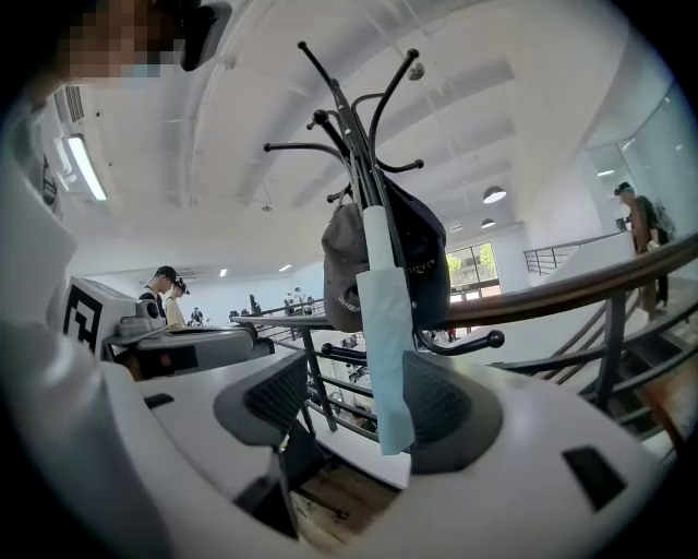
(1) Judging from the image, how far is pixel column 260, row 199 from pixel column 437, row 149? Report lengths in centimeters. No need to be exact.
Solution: Somewhere around 435 cm.
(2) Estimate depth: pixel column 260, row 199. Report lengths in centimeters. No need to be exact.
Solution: I'd say 357 cm.
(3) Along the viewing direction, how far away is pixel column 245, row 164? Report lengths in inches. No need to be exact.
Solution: It's about 96 in away.
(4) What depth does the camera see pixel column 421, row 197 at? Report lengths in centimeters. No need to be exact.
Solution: 464 cm from the camera.
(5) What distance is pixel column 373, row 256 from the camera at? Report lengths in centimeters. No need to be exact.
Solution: I'd say 21 cm.
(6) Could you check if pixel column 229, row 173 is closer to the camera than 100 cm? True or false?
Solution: False.
